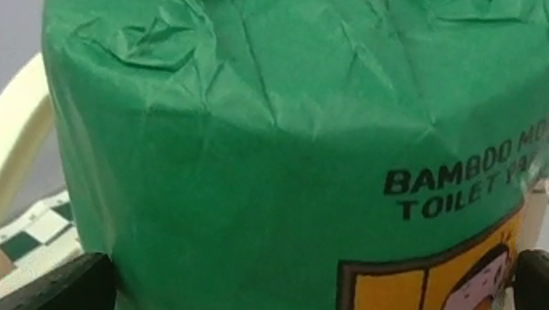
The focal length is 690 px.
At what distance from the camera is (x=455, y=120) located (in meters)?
0.098

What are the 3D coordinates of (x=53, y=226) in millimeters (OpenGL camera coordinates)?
(-240, -79, -772)

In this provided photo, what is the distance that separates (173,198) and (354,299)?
0.110 ft

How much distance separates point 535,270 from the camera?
0.133 m

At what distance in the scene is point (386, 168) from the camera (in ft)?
0.321

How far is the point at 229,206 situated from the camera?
0.106 metres

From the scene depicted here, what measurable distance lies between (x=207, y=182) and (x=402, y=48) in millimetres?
36

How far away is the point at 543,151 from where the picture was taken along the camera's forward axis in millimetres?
117

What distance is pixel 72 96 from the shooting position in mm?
118

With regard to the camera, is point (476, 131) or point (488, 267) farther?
point (488, 267)

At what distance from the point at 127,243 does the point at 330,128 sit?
51mm

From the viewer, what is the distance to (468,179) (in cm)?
10.4

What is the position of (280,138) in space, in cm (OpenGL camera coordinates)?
(0.1, 0.2, -9.7)

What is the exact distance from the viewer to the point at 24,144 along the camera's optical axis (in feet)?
0.629

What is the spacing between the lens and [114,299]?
148mm

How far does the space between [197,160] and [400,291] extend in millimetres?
40

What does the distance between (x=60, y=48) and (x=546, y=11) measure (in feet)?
0.265

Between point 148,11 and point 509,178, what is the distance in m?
0.066

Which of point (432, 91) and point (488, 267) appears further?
point (488, 267)

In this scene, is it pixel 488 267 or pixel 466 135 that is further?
pixel 488 267

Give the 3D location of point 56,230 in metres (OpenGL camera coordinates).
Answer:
(-0.235, -0.084, -0.765)
